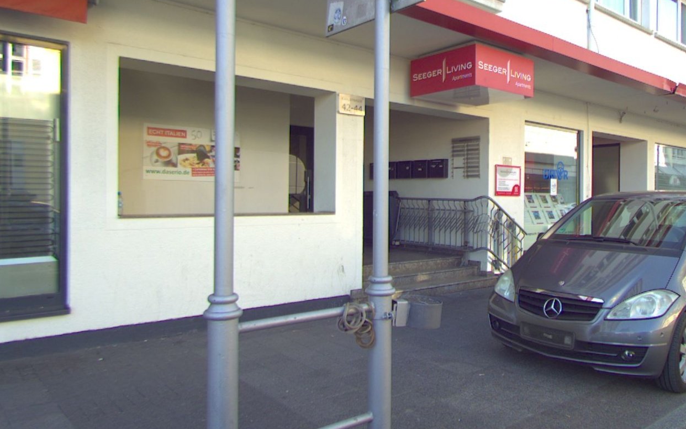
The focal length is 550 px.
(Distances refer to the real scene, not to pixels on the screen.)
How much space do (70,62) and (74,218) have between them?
1.36m

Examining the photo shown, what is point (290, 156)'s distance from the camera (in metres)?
9.05

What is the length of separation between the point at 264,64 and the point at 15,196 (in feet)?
8.97

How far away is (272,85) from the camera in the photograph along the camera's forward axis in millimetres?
6892

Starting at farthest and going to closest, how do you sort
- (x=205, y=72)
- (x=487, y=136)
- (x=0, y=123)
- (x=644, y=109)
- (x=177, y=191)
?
1. (x=644, y=109)
2. (x=487, y=136)
3. (x=177, y=191)
4. (x=205, y=72)
5. (x=0, y=123)

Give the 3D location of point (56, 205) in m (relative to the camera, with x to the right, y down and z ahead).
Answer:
(-2.64, -0.09, 5.46)

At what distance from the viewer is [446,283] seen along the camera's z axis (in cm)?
811

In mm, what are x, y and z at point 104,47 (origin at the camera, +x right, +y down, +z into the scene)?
(-2173, -1488, 5309)

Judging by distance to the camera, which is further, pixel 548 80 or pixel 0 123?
pixel 548 80

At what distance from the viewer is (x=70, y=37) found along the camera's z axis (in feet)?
17.3

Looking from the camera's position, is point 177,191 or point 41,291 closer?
point 41,291

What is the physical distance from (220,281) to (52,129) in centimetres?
214

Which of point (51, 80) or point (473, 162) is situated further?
point (473, 162)

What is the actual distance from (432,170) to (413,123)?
1158 millimetres

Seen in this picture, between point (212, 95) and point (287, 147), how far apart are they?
138 cm

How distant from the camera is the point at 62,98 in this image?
539 centimetres

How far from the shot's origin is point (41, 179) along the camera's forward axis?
539 cm

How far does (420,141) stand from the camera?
10.2 meters

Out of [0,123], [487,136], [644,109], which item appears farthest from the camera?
[644,109]

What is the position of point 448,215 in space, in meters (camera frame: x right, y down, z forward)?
(1.87, 0.02, 9.52)

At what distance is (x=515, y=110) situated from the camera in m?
9.13

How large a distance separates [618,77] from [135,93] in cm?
733

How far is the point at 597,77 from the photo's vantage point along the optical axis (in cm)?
860
